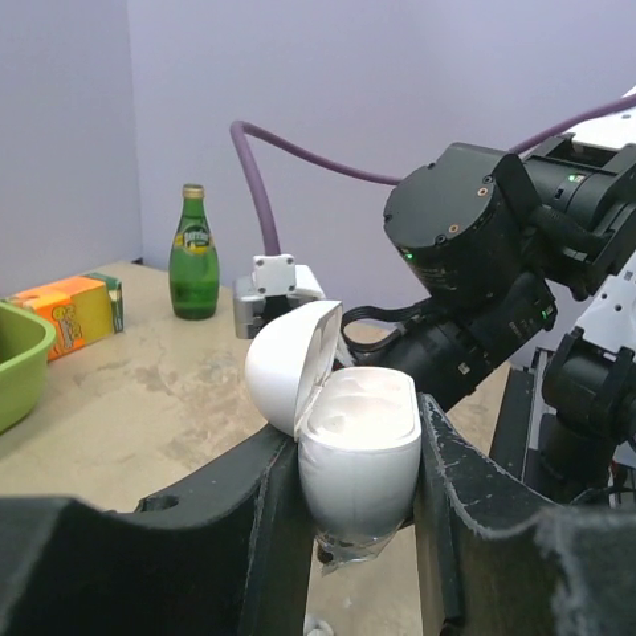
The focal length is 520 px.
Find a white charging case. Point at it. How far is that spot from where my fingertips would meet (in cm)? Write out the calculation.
Where the fingertips would meet: pixel (366, 407), depth ≈ 14.8 cm
White charging case: pixel (353, 418), depth ≈ 10.4 cm
Ahead = object depth - fingertip depth = 10.4 - 14.8 = -4.4 cm
Right of the fingertips ≈ 0.0 cm
Down from the fingertips ≈ -0.5 cm
Total distance = √(ahead² + right² + down²) = √((-4.4)² + 0.0² + (-0.5)²) = 4.4 cm
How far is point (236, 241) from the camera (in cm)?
89.1
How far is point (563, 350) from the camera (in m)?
0.467
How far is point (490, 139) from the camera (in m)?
0.702
